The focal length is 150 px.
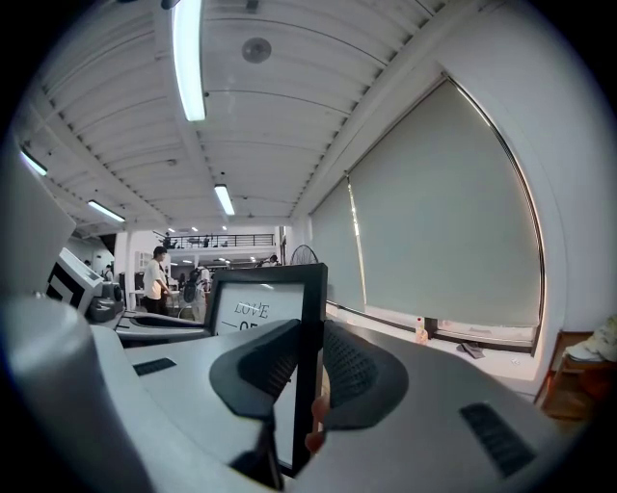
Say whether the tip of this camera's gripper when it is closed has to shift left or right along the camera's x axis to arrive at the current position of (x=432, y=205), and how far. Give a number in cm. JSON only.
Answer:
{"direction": "right", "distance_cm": 119.0}

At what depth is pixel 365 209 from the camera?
2.089 metres

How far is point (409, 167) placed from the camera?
4.388ft

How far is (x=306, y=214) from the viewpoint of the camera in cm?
430.7

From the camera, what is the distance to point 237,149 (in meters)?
2.065

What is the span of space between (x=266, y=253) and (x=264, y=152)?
3430 mm

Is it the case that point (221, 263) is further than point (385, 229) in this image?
Yes

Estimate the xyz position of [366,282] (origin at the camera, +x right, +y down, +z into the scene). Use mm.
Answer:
(858, 540, 2115)

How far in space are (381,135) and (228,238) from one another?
5.363 metres

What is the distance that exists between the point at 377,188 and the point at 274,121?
1.742m

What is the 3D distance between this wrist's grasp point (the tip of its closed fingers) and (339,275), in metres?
2.864

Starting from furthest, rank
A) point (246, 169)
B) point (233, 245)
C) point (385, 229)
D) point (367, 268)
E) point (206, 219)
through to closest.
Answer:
point (233, 245), point (206, 219), point (246, 169), point (367, 268), point (385, 229)

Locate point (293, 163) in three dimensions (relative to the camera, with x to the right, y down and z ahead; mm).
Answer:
(-327, -1646, 2635)

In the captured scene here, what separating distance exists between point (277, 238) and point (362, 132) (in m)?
4.029

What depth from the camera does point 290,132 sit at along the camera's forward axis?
191.2cm

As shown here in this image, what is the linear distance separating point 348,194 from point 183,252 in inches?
254.80

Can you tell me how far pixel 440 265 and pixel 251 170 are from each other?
335.0 centimetres

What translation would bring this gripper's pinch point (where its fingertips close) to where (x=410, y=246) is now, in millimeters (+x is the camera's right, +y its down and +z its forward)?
(1101, -54, 1322)

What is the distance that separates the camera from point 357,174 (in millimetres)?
2210

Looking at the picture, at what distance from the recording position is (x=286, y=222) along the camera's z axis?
4902 mm

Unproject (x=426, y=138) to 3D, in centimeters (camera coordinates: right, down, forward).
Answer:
(120.1, -112.8, 106.5)

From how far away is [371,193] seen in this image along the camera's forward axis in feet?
6.369

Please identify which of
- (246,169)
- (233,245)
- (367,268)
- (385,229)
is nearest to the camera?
(385,229)

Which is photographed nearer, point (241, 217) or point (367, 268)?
point (367, 268)

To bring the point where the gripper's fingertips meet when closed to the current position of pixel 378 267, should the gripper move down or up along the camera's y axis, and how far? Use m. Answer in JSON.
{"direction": "down", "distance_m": 0.223}

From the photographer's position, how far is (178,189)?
264.3 centimetres

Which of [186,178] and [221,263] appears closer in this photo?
[186,178]
